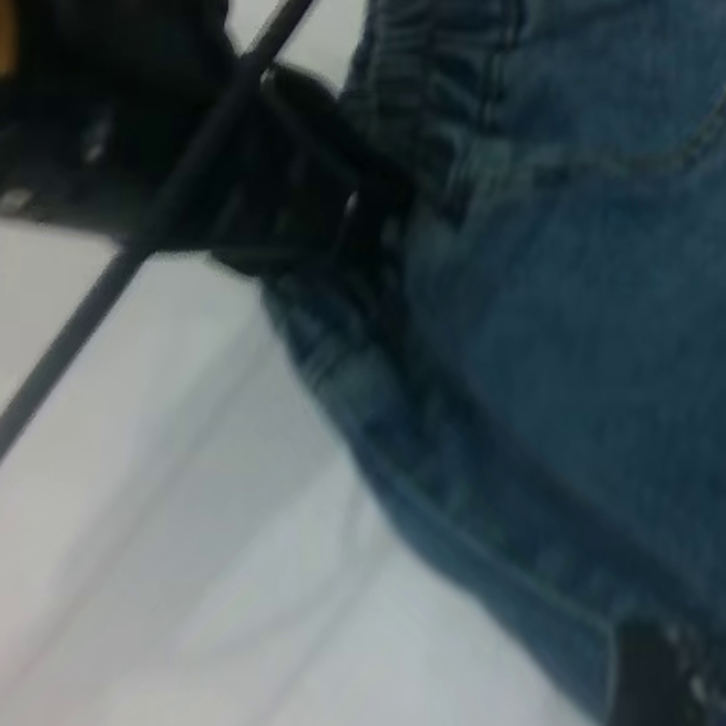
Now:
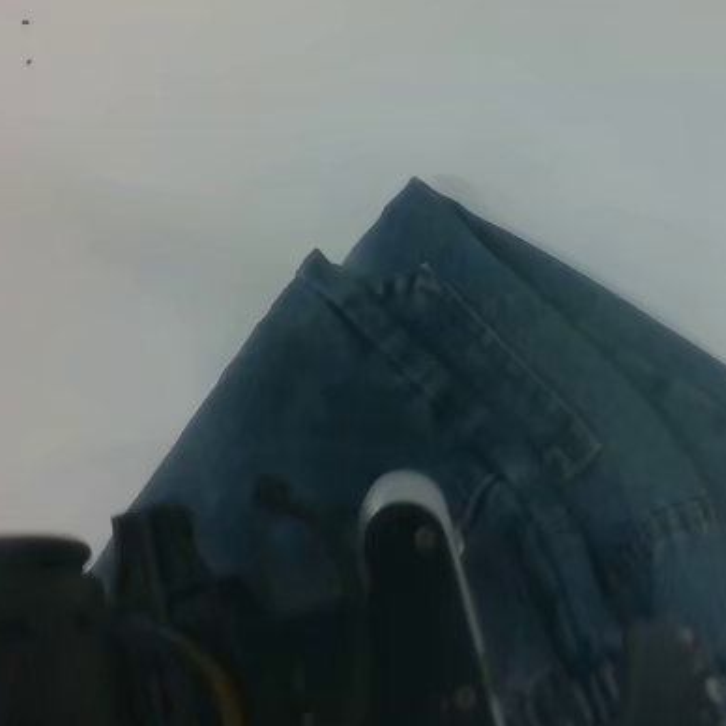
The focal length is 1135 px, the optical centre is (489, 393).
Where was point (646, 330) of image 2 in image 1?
out of view
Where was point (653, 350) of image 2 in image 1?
out of view
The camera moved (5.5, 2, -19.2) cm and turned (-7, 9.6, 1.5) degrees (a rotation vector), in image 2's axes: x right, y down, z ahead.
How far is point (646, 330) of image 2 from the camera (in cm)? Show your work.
Same point in image 1: out of view, so can't triangulate
Depth by eye ≈ 45.5 cm
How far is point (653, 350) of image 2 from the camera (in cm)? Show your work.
Same point in image 1: out of view, so can't triangulate
Depth by eye ≈ 45.0 cm
